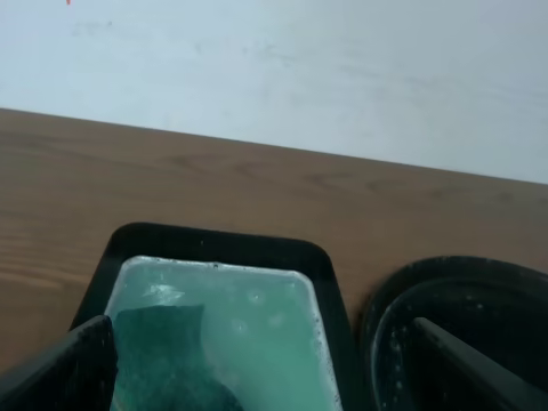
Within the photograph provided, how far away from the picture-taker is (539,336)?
0.35 meters

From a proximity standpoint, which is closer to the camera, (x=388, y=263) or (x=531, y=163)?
(x=388, y=263)

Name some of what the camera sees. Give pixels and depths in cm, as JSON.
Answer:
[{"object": "rectangular black-rimmed tray", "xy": [212, 242], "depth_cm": 33.1}, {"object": "dark sponge", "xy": [167, 337], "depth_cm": 23.9}]

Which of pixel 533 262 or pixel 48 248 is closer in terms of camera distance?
pixel 48 248

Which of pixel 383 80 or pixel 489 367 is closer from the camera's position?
pixel 489 367

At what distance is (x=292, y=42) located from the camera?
536mm

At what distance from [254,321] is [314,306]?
0.06m

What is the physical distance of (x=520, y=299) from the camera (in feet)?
1.29

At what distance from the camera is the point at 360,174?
1.927 feet

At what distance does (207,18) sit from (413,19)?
299 mm

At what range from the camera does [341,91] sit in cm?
58.2

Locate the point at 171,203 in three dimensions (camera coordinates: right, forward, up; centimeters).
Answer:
(-11.6, 41.8, 0.2)

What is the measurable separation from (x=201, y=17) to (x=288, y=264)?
370mm

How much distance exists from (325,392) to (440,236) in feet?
0.97

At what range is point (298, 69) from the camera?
1.823 feet

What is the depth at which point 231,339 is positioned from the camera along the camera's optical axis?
276 mm

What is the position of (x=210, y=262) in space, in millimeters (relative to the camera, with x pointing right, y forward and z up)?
(-58, 334, -51)

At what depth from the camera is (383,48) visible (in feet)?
1.83
